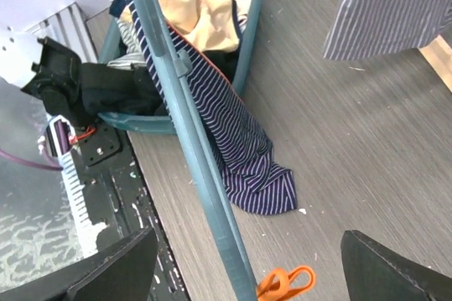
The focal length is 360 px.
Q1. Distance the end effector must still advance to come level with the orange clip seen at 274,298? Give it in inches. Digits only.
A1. 0.6

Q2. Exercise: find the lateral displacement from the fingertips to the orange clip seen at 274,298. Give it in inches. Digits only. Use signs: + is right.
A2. 0.6

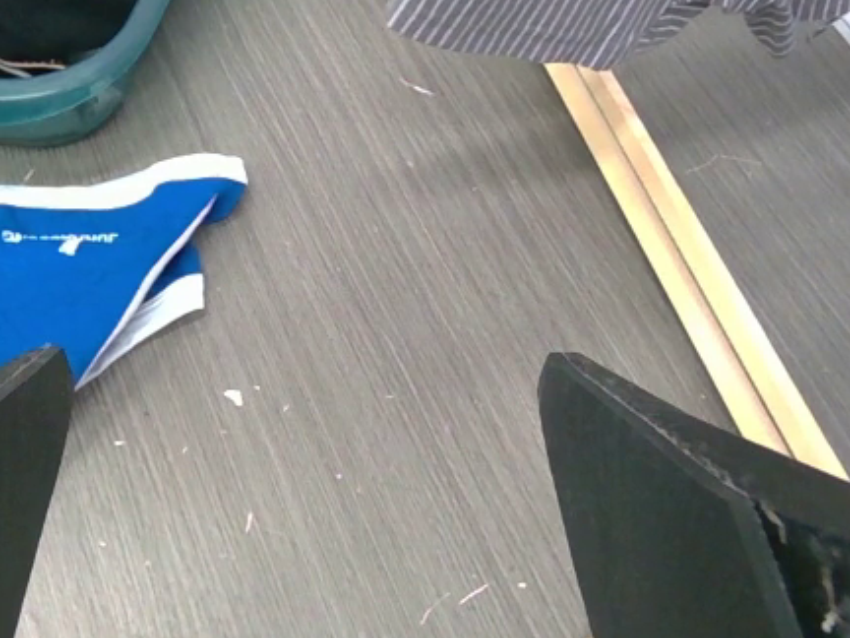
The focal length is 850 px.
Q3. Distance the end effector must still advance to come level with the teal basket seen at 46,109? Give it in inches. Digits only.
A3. 10.3

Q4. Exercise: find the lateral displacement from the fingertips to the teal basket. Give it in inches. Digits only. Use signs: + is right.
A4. -5.3

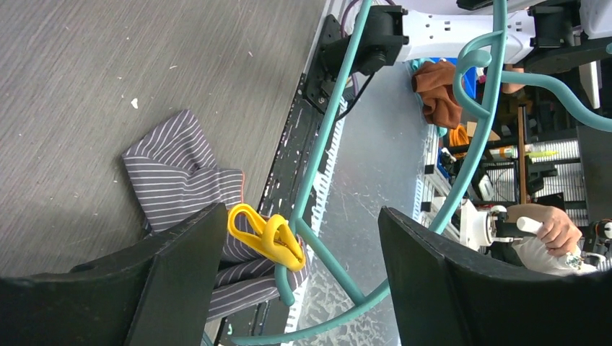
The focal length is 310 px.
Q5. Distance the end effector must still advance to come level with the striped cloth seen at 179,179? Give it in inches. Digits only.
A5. 4.9

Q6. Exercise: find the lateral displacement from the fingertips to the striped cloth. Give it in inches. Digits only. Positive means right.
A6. -5.2

